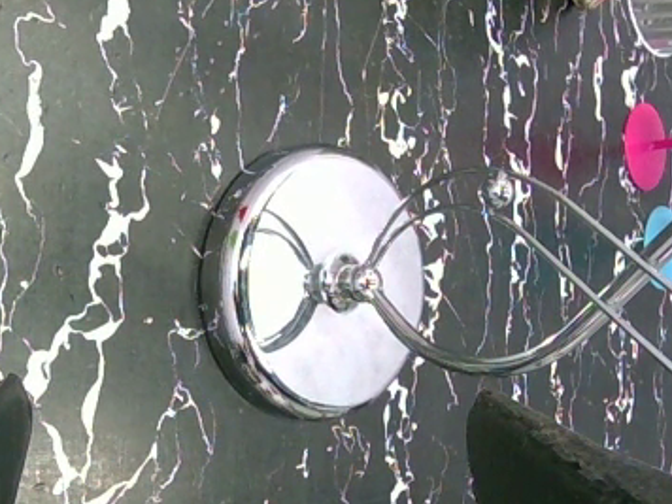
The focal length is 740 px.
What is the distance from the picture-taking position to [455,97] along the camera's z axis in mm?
496

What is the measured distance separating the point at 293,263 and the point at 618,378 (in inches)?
15.28

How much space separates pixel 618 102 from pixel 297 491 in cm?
43.8

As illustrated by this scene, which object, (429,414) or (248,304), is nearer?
(248,304)

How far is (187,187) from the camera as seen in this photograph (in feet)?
1.145

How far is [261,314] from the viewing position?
353 mm

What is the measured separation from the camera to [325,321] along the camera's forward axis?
1.246ft

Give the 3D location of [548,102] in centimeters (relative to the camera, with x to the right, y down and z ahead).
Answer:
(15.5, -10.9, 57.4)

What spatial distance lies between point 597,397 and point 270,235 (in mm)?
376

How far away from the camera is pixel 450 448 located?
482 mm

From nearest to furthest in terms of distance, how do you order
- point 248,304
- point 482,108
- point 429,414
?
point 248,304
point 429,414
point 482,108

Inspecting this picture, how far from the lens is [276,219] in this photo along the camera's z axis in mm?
361

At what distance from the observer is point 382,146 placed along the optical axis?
0.445 m

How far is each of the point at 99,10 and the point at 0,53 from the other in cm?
5.1

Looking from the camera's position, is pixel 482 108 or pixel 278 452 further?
pixel 482 108

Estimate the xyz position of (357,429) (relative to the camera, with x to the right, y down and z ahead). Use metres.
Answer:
(0.012, 0.102, 0.423)

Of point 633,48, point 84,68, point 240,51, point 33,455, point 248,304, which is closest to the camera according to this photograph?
point 33,455

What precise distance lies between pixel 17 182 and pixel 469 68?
12.51 inches

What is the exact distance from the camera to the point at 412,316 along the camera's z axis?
0.428 metres

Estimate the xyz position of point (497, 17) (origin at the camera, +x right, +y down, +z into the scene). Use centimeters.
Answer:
(10.9, -15.9, 53.1)

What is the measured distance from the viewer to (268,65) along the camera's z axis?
38.7 centimetres

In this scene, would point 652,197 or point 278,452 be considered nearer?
point 278,452

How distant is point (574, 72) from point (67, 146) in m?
0.427
